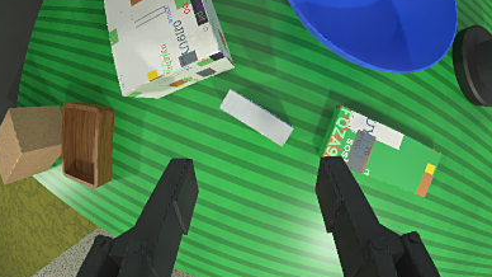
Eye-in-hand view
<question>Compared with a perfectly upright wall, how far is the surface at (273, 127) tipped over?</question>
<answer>90°</answer>
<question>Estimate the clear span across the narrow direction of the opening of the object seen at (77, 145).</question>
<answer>0.051 metres</answer>
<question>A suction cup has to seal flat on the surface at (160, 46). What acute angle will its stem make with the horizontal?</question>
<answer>90°</answer>
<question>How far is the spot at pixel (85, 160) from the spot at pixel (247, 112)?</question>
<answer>0.192 metres</answer>
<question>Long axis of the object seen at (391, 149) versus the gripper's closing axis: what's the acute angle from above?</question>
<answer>20°</answer>
